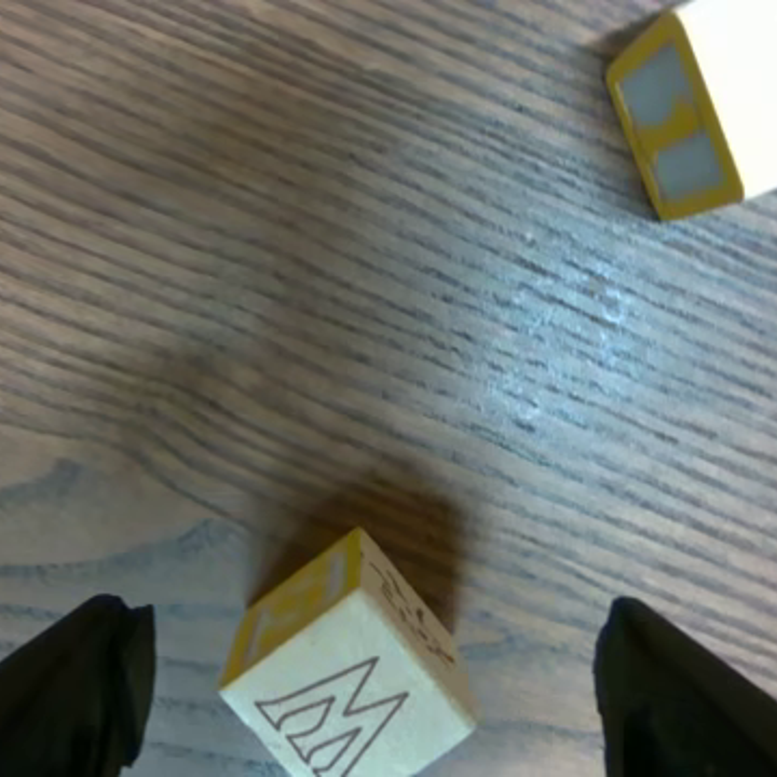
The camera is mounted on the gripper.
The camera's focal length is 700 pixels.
If the hand keeps moving straight where it points, how far until the fingertips are level with the block seen at column 344, row 676? (Unit: centimetres)
0.8 centimeters

In the wrist image, what vertical offset does the block seen at column 344, row 676 have from the end effector's pointing axis? (Unit: centimetres)
down 1.6 centimeters

